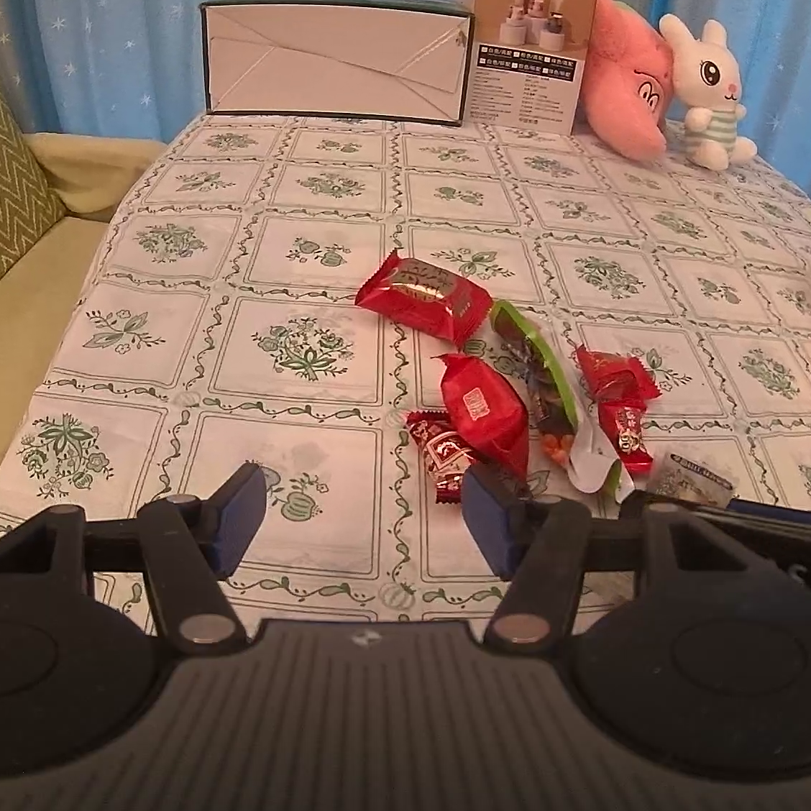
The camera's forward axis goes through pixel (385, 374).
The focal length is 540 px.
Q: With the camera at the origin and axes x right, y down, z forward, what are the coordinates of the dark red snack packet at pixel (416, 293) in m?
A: (0.027, -0.026, 0.277)
